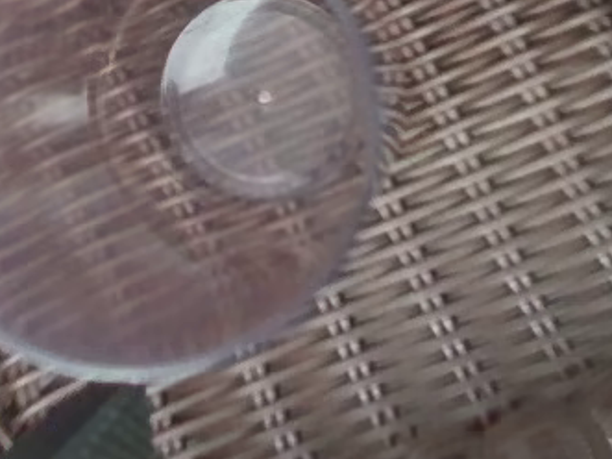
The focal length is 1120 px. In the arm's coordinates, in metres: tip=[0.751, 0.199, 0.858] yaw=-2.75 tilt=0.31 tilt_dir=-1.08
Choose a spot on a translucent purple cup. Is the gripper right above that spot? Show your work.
Translucent purple cup: pixel (130, 126)
Going straight down, the gripper lands at: (482, 221)
Error right in the image ≈ -0.076 m
Error up in the image ≈ 0.024 m
Image right, in the arm's axes = (cos(yaw), sin(yaw)) = (cos(-2.75), sin(-2.75)) = (-0.924, -0.382)
Image up, in the arm's axes = (-sin(yaw), cos(yaw)) = (0.382, -0.924)
Move = error right × image right + error up × image up = -0.076 × (-0.924, -0.382) + 0.024 × (0.382, -0.924) = (0.079, 0.007) m
Target = tip + move = (0.751, 0.199) + (0.079, 0.007) = (0.830, 0.206) m
Distance to move = √(0.079² + 0.007²) = 0.079 m
Lined up (within 0.02 m)? 0.079 ≥ 0.02, so no
